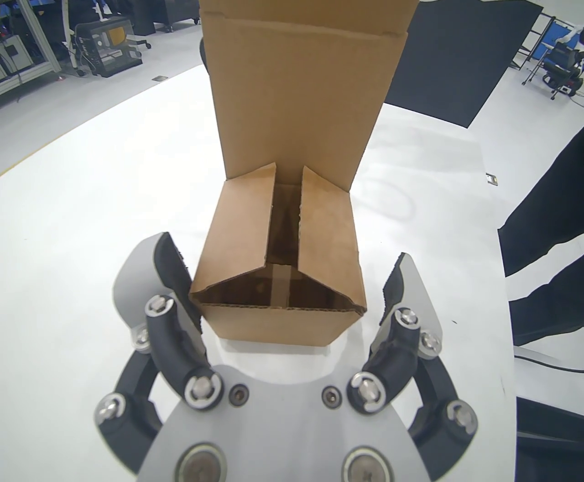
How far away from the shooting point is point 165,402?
13.7 cm

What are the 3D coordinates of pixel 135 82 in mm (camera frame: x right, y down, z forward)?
(-1466, -1587, 2018)

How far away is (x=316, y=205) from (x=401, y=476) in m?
0.104

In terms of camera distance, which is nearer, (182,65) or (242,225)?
(242,225)

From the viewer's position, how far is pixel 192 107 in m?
0.365

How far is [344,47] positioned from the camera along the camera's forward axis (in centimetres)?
8.5

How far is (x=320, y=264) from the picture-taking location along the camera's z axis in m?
0.095

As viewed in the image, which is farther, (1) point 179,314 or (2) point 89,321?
(2) point 89,321

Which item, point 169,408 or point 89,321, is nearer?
point 169,408

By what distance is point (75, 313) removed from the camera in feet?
0.542

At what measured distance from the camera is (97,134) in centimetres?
30.8

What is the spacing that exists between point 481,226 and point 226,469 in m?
0.321

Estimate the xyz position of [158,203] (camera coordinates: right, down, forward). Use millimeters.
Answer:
(-139, -45, 237)

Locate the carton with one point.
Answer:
(278, 256)

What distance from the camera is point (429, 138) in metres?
0.350

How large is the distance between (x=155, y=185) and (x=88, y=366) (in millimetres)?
189

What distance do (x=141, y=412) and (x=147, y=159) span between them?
0.302 metres

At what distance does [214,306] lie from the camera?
9.9cm
